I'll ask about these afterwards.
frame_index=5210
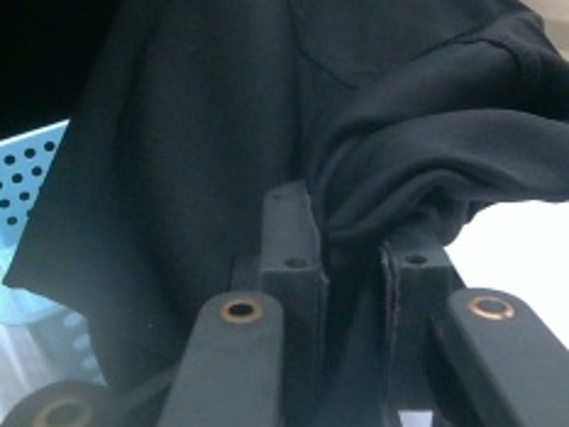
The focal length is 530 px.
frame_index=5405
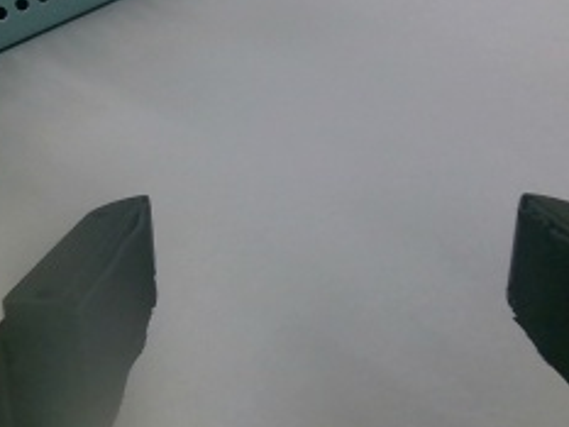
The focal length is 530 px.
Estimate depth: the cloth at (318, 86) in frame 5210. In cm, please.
roughly 14.1 cm

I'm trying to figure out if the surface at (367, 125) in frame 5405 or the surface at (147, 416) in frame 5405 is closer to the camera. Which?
the surface at (147, 416) in frame 5405

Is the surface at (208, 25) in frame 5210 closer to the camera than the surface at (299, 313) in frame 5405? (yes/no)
yes

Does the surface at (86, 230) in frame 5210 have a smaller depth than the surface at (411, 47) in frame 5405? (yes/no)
yes

